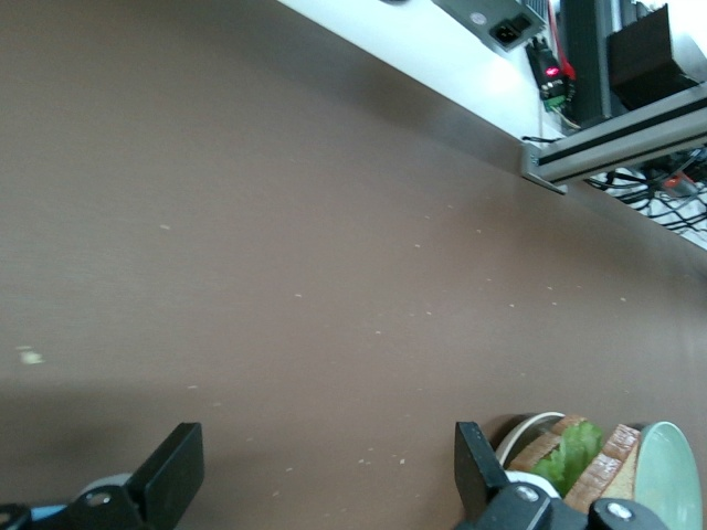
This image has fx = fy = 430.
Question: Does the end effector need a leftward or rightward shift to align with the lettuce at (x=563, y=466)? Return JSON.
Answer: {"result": "right"}

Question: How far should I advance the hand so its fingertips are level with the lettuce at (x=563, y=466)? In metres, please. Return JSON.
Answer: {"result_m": 0.171}

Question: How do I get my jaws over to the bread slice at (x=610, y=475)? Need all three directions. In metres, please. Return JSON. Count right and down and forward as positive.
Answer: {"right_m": 0.201, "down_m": 0.106, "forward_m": 0.147}

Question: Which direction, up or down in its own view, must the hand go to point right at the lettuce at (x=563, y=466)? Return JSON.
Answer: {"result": "down"}

